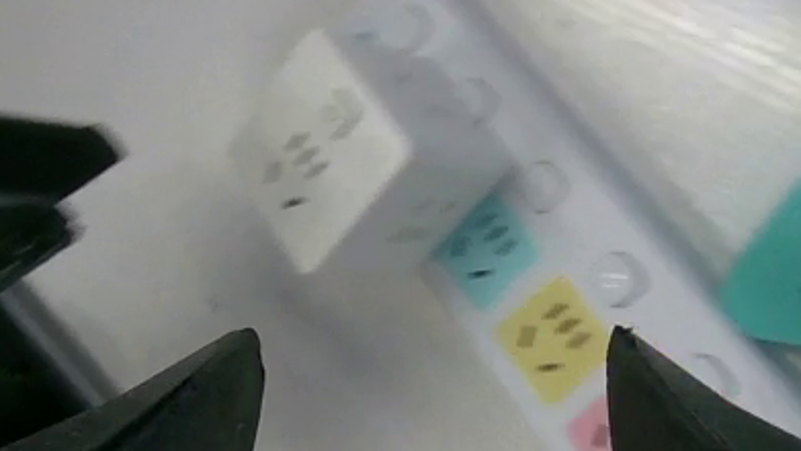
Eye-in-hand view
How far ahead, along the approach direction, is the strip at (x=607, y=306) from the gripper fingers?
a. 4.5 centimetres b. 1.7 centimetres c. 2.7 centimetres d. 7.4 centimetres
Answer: d. 7.4 centimetres
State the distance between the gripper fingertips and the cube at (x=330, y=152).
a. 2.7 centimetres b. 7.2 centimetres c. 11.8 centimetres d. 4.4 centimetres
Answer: c. 11.8 centimetres
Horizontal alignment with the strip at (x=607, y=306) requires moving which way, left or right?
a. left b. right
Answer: b. right
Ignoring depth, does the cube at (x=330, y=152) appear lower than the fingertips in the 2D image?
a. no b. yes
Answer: a. no
